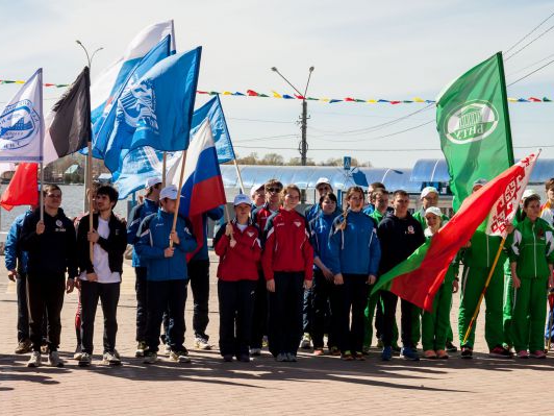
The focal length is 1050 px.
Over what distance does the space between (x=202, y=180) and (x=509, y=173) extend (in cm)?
338

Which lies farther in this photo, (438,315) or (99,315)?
(99,315)

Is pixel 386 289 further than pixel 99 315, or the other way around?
pixel 99 315

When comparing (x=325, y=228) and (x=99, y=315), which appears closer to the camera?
(x=325, y=228)

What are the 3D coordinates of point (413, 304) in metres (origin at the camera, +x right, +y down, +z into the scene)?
(1.53, 1.09, 11.71)

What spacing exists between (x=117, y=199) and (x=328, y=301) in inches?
107

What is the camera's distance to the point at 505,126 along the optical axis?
38.2 feet

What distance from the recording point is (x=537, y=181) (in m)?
40.6

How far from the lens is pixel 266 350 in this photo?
12197mm

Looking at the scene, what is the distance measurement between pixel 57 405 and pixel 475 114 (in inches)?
234

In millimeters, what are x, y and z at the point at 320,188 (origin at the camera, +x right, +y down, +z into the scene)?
(509, -233, 12316)

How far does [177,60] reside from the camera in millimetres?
11252

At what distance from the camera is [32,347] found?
34.5 feet

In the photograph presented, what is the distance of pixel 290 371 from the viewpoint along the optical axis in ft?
34.2

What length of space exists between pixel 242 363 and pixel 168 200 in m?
1.89

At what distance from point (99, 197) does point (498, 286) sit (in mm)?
4523

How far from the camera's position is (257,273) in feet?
37.2

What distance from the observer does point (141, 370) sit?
10.3 metres

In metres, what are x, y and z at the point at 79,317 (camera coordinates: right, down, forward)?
(-2.03, 1.12, 10.76)

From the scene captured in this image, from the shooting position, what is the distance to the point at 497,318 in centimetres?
1173

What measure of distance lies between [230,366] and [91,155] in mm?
2600
